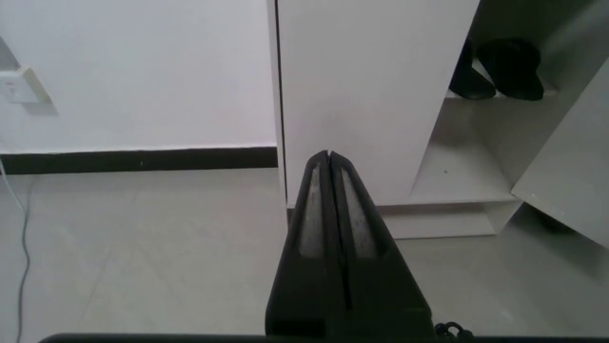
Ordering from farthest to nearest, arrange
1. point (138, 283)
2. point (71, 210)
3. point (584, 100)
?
point (71, 210) → point (138, 283) → point (584, 100)

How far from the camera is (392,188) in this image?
2.039ft

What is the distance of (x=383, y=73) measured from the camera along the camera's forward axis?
1.458ft

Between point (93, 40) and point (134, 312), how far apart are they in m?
0.587

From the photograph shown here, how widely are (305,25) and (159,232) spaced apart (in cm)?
62.9

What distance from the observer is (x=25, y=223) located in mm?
802

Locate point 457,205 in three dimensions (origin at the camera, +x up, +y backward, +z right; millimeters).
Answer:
(-76, -789, 392)

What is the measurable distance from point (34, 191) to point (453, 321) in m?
1.120

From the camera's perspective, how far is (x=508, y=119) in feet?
2.314

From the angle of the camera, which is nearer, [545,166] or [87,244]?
[545,166]

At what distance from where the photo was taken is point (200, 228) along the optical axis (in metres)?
0.791

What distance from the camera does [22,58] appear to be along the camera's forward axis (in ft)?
2.253

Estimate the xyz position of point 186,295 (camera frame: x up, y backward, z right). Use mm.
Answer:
(-261, -674, -253)

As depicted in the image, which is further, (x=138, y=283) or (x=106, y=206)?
(x=106, y=206)

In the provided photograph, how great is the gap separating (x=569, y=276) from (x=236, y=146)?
886 millimetres

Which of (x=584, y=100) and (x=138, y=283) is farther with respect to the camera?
(x=138, y=283)

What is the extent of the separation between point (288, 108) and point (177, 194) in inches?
20.99

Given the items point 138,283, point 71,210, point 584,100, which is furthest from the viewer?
point 71,210

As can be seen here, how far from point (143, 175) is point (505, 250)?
3.267 ft

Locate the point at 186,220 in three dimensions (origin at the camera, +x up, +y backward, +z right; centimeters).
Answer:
(-11.6, -80.6, -30.2)

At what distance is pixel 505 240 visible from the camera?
0.785 metres

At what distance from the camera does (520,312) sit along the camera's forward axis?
663 millimetres

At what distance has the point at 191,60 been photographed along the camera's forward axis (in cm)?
70.8
